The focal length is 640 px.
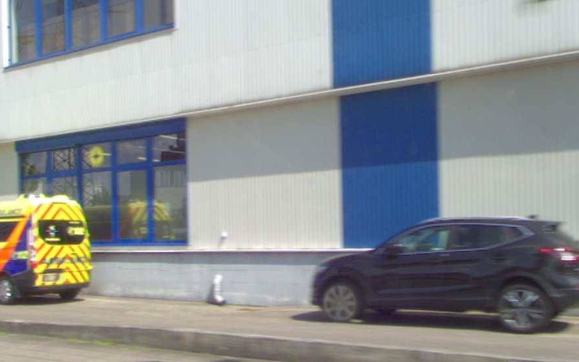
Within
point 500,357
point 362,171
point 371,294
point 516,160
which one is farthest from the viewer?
point 362,171

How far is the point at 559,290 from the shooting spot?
341 inches

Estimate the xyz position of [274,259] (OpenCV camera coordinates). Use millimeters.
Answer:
(-315, 1583, 13411)

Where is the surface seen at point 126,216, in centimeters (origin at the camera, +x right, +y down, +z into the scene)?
(-437, 90, 1691)

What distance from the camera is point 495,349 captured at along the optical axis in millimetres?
7633

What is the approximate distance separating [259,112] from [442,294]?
242 inches

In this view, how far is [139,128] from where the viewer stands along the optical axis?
15517 millimetres

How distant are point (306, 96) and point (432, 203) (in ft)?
10.5

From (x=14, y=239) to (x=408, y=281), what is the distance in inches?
363

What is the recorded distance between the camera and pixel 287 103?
44.3ft

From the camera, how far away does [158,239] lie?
1517 cm

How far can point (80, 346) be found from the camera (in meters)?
7.48

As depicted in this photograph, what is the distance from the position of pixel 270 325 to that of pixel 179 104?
20.4 ft

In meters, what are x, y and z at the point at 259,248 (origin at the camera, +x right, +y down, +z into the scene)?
(-0.66, 1.40, 13.71)

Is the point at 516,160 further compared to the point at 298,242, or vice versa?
the point at 298,242

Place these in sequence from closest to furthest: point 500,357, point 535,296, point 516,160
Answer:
point 500,357, point 535,296, point 516,160

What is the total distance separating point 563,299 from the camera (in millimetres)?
8576

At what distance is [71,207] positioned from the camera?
15022 mm

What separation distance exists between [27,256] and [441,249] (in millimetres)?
9159

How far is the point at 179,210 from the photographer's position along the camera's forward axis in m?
14.9

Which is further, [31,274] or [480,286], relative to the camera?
[31,274]

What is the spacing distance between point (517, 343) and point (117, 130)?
11.1m

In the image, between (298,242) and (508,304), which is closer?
(508,304)
